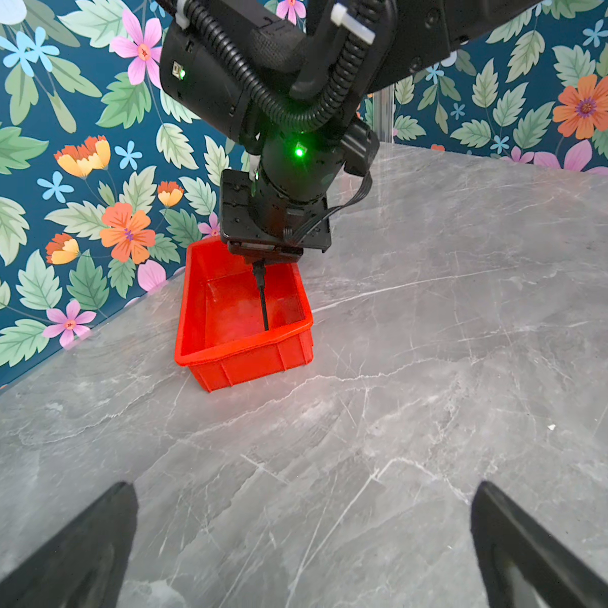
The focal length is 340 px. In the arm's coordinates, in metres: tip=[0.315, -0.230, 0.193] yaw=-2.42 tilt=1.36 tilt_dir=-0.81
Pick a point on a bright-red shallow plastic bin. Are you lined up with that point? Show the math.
Bright-red shallow plastic bin: pixel (228, 351)
Going straight down, the gripper lands: below the image
Gap right in the image ≈ -0.098 m
Gap up in the image ≈ 0.176 m
Image right, in the arm's axes = (cos(yaw), sin(yaw)) = (cos(-2.42), sin(-2.42)) = (-0.751, -0.661)
Image up, in the arm's axes = (-sin(yaw), cos(yaw)) = (0.661, -0.751)
Move = gap right * image right + gap up * image up = -0.098 * (-0.751, -0.661) + 0.176 * (0.661, -0.751) = (0.190, -0.067) m
New position = tip + move = (0.315, -0.230) + (0.190, -0.067) = (0.505, -0.297) m
Distance to move = sqrt(0.190^2 + (-0.067)^2) = 0.201 m
Lined up (within 0.02 m)? 0.201 >= 0.02, so no
